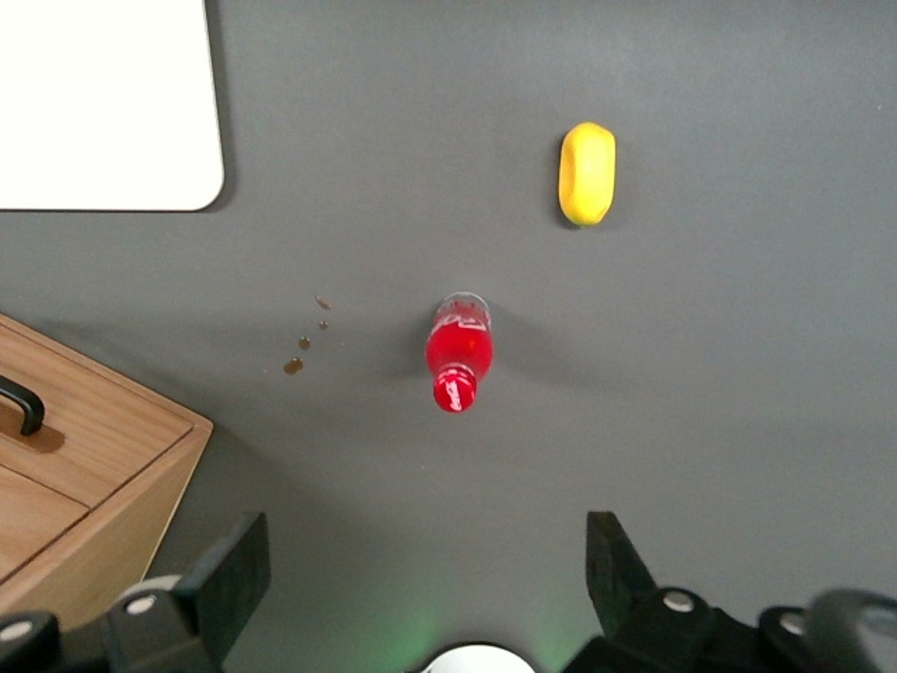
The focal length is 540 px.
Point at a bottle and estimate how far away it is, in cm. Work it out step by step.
Pixel: (459, 344)
Opposite edges: (425, 351), (492, 351)
Size in the image = 492 - 425 = 67 px
Physical size ~ 5.2 cm
Depth = focal length * physical size / size in the image = 540 * 5.2 / 67 = 41.9 cm
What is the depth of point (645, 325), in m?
0.518
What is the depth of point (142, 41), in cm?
45.8
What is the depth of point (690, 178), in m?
0.478
